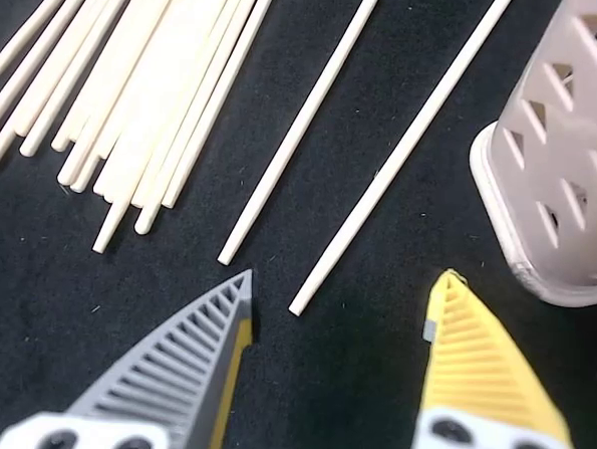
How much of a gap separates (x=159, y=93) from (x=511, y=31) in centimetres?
15.0

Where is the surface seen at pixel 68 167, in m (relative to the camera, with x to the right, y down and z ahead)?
(-0.093, -0.023, 0.182)

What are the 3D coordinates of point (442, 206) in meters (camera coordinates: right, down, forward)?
(0.053, -0.007, 0.170)

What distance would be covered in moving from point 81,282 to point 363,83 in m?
0.136

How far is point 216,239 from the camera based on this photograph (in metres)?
0.172

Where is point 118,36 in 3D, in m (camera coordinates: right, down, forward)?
(-0.082, -0.086, 0.204)

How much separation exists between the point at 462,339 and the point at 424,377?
0.051 metres

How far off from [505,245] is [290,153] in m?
0.085

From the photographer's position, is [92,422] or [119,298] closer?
[92,422]

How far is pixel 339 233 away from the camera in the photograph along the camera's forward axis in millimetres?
168

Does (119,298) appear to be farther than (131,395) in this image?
Yes

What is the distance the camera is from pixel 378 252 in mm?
166

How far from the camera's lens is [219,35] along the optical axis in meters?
0.200

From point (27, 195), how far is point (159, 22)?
0.314 ft

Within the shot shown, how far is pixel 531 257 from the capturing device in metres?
0.155

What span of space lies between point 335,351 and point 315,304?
17 millimetres

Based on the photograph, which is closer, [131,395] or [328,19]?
[131,395]

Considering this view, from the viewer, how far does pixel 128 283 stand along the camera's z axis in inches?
6.62

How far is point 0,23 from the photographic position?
21.3 centimetres

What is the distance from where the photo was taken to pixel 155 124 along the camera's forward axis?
18.8cm

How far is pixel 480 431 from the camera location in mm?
76
